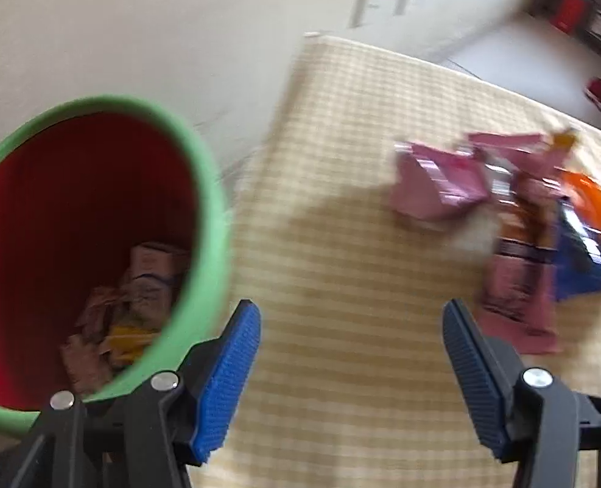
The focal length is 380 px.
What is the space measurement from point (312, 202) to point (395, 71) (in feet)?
0.662

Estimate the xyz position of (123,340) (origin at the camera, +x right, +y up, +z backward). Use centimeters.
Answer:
(-18.0, -9.8, -33.9)

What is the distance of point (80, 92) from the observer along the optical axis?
36.7 centimetres

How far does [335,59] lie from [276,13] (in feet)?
0.810

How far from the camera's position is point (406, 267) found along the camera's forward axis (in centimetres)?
24.1

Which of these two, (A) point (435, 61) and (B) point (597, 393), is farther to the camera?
(A) point (435, 61)

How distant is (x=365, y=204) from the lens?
0.264 metres

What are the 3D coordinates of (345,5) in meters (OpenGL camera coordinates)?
(0.074, 0.460, -0.616)

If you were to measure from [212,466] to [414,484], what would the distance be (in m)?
0.109

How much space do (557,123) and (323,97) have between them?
0.284 metres

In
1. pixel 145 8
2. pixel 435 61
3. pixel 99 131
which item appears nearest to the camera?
pixel 99 131

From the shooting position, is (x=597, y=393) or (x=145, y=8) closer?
(x=597, y=393)

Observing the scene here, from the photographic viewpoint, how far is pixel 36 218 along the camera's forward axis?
0.293m

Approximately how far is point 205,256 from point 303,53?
0.887ft

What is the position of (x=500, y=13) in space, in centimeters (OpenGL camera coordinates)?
(92.6, 110.3, -135.3)

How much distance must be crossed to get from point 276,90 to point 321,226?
0.504 meters

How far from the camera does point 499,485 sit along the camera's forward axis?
16.8cm

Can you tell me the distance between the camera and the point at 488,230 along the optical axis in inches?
10.33

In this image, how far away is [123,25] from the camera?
1.144 ft

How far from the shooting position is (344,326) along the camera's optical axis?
0.218m

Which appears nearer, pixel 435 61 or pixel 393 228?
pixel 393 228

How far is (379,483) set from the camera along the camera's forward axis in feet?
0.564

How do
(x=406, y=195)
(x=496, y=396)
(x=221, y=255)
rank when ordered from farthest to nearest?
(x=406, y=195)
(x=221, y=255)
(x=496, y=396)
